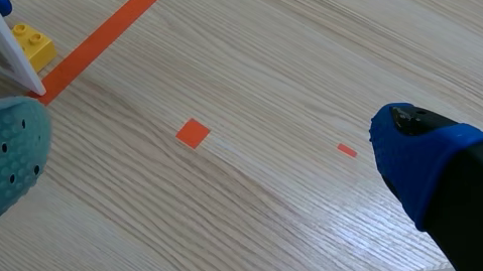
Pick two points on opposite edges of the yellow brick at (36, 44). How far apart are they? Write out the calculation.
Real span ≈ 3.6 cm
Endpoints: (23, 23), (48, 63)
Span in pixels = √((48 − 23)² + (63 − 23)²) = 47 px
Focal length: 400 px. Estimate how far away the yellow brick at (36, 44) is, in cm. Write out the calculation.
Distance = focal length × real span ÷ span in pixels = 400 × 3.6 ÷ 47 = 30.6 cm
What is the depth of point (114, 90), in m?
0.31
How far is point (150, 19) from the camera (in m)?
0.35
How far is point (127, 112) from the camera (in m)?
0.31
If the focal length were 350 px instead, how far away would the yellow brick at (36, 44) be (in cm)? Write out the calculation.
Distance = focal length × real span ÷ span in pixels = 350 × 3.6 ÷ 47 = 26.8 cm
